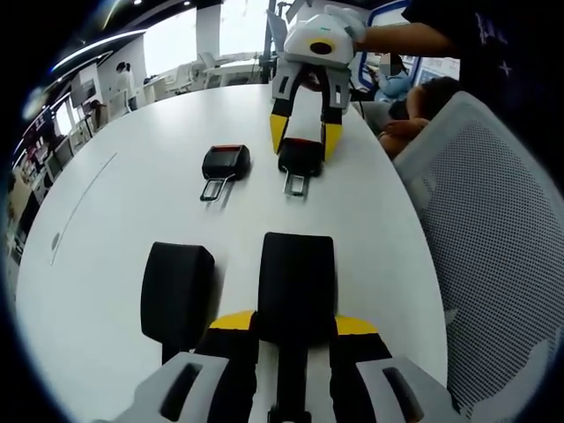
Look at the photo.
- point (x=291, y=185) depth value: 20 cm
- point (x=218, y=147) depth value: 20 cm
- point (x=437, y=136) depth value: 18 cm
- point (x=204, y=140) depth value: 26 cm
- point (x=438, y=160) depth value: 18 cm
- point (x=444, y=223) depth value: 17 cm
